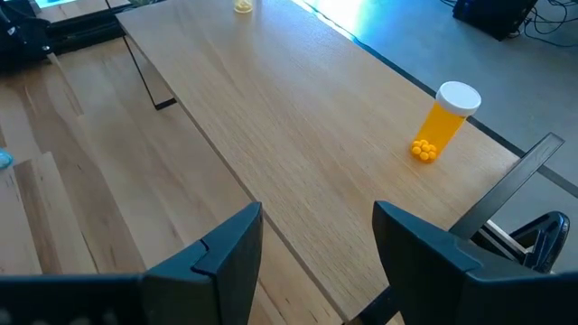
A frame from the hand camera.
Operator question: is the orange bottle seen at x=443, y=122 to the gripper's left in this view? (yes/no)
No.
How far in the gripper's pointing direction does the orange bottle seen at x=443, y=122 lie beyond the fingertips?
101mm.
